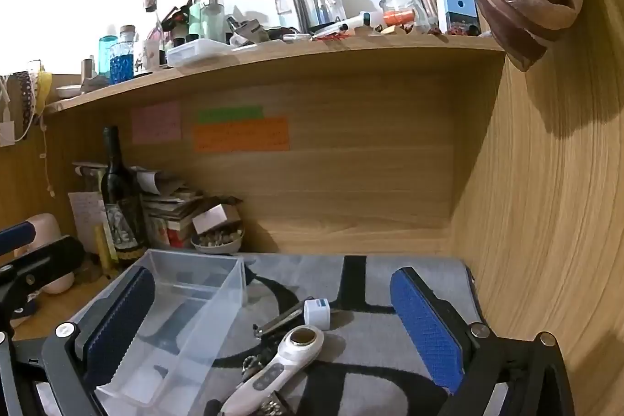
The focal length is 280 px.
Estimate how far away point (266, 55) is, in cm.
29.2
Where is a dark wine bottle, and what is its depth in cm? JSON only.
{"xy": [119, 191], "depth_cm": 45.4}
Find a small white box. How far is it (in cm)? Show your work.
Position in the image: (218, 216)
Edges: (193, 224), (237, 209)
Size in the image = √((237 − 193)² + (224 − 209)²) = 46 px
Real size ≈ 9.4 cm
Depth = focal length × real size / size in the image = 280 × 9.4 / 46 = 57.2 cm
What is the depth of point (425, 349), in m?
0.074
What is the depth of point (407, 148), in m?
0.475
